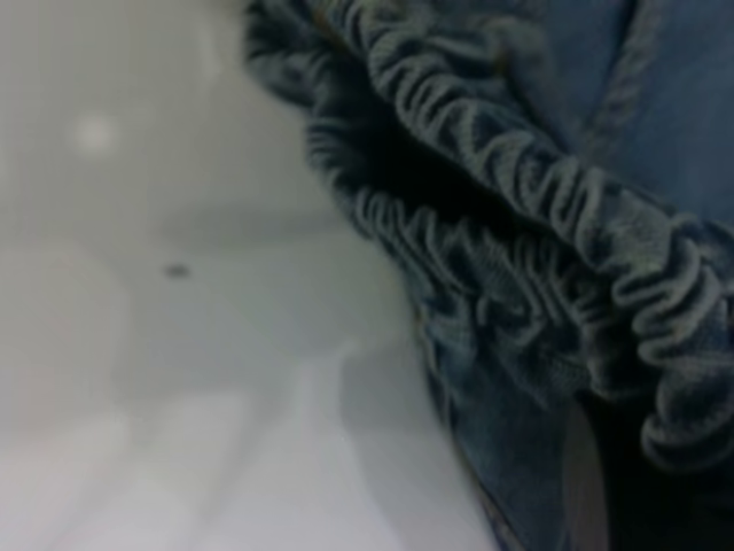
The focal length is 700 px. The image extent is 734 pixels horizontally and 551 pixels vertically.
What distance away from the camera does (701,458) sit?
103 mm

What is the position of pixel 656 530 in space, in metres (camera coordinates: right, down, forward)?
(0.034, 0.030, 0.086)

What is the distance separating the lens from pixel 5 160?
0.15m

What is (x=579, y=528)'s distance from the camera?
118 mm

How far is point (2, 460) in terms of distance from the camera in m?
0.16

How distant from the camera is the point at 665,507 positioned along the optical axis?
0.09 m

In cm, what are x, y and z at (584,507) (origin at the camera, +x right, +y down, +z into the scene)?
(3.4, 3.7, 11.6)

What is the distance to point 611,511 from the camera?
9.1 cm

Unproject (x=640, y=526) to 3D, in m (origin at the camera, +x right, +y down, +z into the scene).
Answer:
(0.032, 0.030, 0.087)

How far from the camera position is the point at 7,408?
157 mm

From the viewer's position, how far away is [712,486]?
9.7 cm

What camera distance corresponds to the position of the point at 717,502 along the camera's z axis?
0.308 feet
